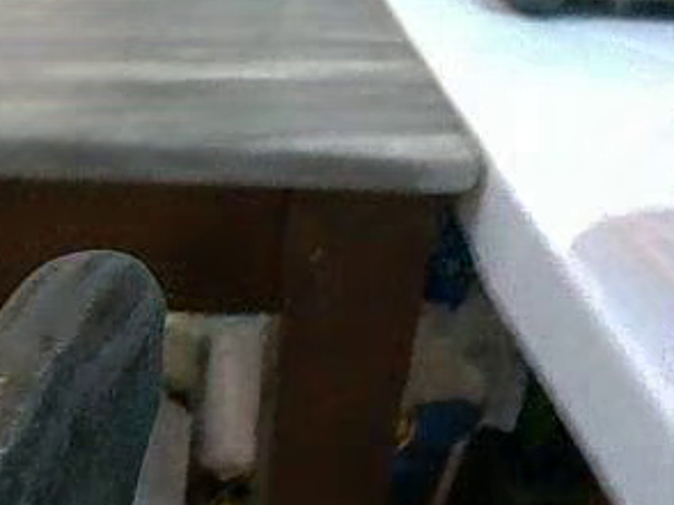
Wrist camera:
Depth estimate for the spot at x=127, y=354, please. In cm, please.
Roughly 8.7 cm

How far does the camera sit from the spot at x=24, y=175? In cm, please.
Roughly 32.2 cm

How far from the camera would you say the spot at x=189, y=189 is? In cm, please.
Roughly 33.9 cm

What depth does the camera see the spot at x=290, y=485 at? In cm, please.
Roughly 44.4 cm

